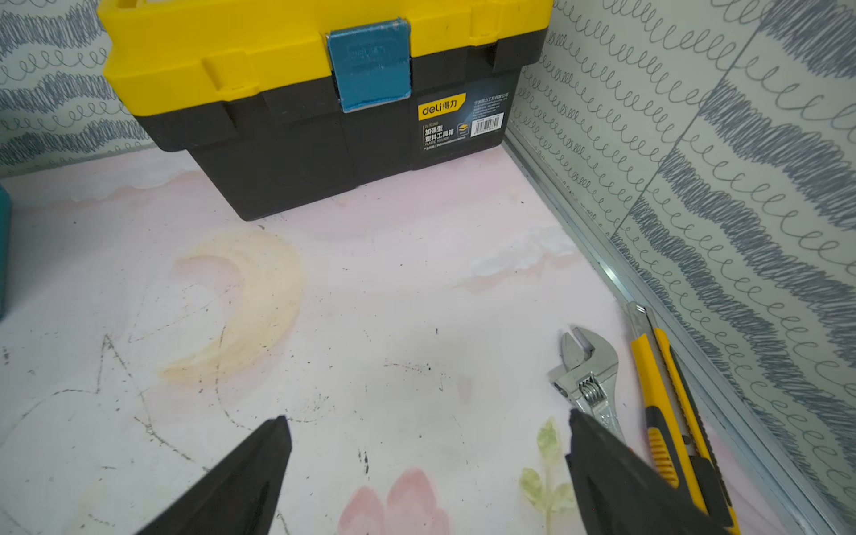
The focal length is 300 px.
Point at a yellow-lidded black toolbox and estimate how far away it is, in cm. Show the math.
Location: (310, 99)
Edges: (129, 109), (508, 109)
Size in the image = 508 − 129 = 379 px
Actual size ≈ 34.0 cm
Depth = focal length × actual size ÷ size in the image = 300 × 34.0 ÷ 379 = 26.9 cm
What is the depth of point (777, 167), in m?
0.209
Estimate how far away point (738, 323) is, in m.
0.255
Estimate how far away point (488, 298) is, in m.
0.279
